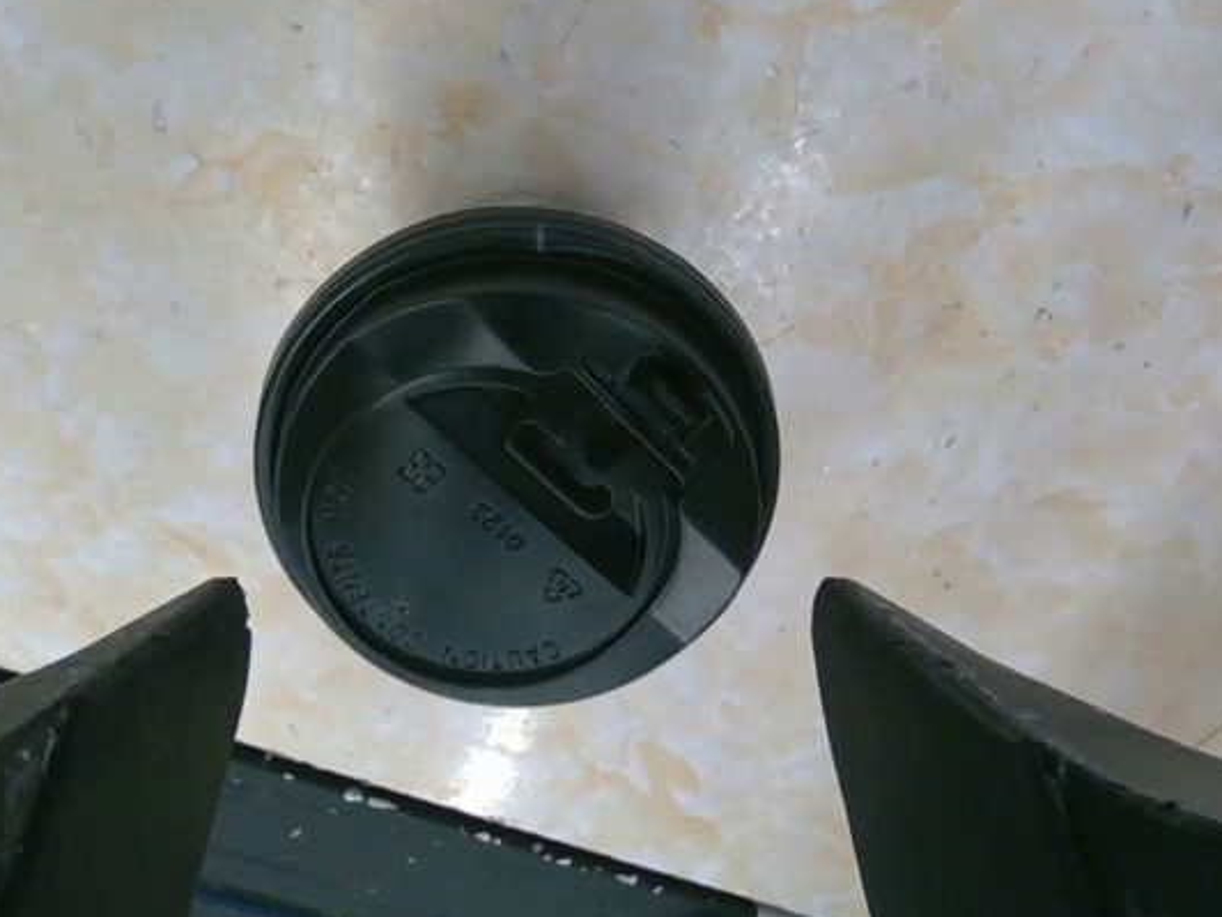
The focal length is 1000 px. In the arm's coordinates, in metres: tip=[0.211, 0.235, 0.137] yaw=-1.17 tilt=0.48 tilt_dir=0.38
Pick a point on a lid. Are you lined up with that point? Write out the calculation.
Lid: pixel (517, 435)
Spot straight below the gripper: (530, 541)
Gap right in the image ~ -0.002 m
Gap up in the image ~ 0.019 m
Image right, in the arm's axes = (cos(yaw), sin(yaw)) = (cos(-1.17), sin(-1.17)) = (0.390, -0.921)
Image up, in the arm's axes = (-sin(yaw), cos(yaw)) = (0.921, 0.390)
Move = gap right * image right + gap up * image up = -0.002 * (0.390, -0.921) + 0.019 * (0.921, 0.390) = (0.017, 0.009) m
Target = tip + move = (0.211, 0.235) + (0.017, 0.009) = (0.228, 0.244) m
Distance to move = sqrt(0.017**2 + 0.009**2) = 0.019 m
Lined up (within 0.02 m)? 0.019 < 0.02, so yes
